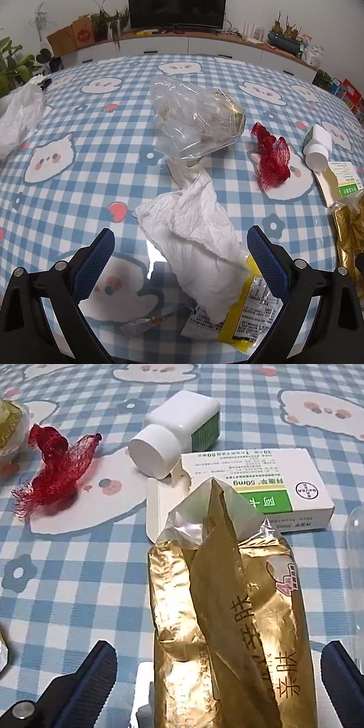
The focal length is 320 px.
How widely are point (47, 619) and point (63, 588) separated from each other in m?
0.022

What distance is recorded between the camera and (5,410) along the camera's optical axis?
0.733 feet

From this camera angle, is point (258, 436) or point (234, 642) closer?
point (234, 642)

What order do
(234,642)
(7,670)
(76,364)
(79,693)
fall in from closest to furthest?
(79,693), (234,642), (7,670), (76,364)

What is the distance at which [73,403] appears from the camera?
317 mm

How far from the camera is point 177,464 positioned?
0.215m

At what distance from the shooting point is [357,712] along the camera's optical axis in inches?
2.68

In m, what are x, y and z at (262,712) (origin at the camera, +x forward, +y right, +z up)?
(0.086, 0.024, -0.051)

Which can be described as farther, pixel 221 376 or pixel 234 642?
pixel 221 376

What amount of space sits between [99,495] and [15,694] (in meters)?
0.151

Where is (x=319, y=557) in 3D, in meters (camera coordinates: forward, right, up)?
(0.188, 0.087, -0.007)

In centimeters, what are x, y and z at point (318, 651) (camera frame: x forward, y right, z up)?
(15.6, 7.5, -5.8)

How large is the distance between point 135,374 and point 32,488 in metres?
0.207

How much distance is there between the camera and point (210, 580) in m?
0.118

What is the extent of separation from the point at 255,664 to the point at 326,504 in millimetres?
131

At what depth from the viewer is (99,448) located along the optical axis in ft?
0.866

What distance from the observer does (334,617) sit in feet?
0.545

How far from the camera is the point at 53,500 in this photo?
0.219 metres

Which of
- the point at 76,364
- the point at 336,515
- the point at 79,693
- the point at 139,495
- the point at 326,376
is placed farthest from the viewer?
the point at 76,364

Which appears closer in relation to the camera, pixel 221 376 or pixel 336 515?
pixel 336 515

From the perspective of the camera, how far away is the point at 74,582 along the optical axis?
0.194m

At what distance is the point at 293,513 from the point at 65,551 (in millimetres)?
151

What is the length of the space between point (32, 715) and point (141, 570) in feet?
0.431
